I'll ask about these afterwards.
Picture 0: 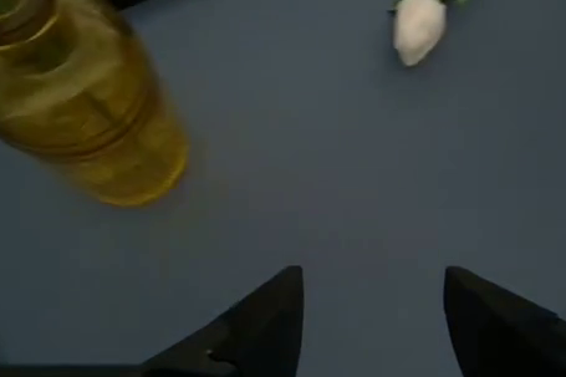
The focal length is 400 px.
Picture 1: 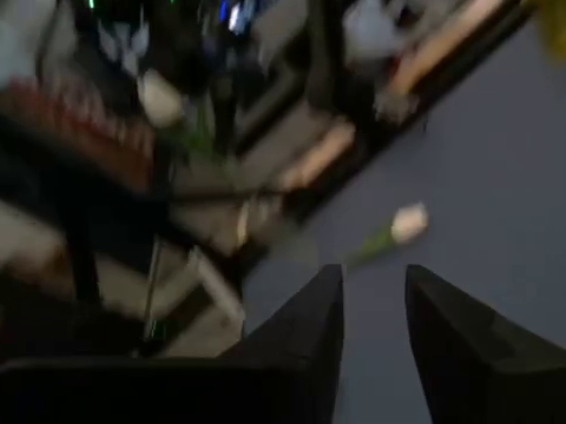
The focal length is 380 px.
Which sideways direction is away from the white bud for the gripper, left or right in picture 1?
left
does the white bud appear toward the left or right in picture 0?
right
